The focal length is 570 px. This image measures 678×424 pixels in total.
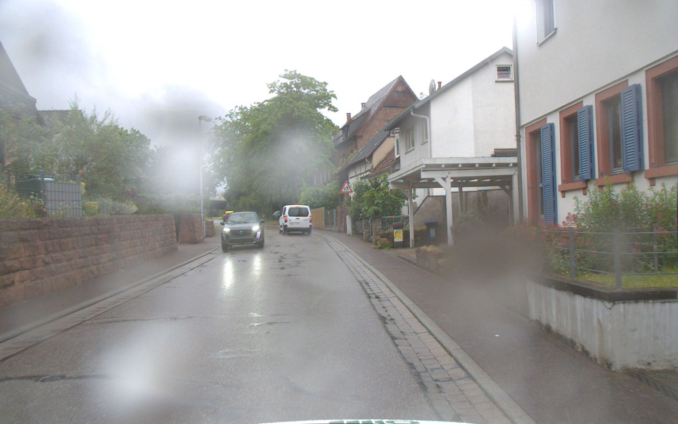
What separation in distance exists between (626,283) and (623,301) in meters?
1.24

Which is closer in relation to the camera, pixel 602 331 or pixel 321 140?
pixel 602 331

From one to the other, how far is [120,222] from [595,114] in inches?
487

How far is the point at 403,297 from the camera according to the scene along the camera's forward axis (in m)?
9.89

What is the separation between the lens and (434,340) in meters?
6.77

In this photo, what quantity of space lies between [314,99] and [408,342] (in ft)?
185

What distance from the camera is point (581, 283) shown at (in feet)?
19.1

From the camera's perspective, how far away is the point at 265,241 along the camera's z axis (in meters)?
24.9

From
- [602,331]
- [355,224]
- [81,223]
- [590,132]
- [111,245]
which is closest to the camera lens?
[602,331]

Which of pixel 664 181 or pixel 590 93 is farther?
pixel 590 93

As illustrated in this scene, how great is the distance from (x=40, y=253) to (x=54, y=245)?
671mm

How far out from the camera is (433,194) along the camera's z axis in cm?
2619

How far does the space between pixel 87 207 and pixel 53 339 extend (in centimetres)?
887

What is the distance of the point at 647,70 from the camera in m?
9.35

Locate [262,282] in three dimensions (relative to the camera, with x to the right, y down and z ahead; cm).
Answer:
(-177, 150, 1224)

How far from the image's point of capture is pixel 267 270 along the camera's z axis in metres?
14.8

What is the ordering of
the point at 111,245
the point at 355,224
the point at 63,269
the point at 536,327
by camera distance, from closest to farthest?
the point at 536,327 → the point at 63,269 → the point at 111,245 → the point at 355,224

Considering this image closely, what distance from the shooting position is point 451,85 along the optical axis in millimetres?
26139

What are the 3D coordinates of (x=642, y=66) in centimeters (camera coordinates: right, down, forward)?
(494, -224, 946)

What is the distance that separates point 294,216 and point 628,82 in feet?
86.0

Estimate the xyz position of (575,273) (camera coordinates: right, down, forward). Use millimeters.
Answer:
(2952, 789, 7274)

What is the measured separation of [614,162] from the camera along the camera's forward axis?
35.3ft

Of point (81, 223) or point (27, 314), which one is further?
point (81, 223)
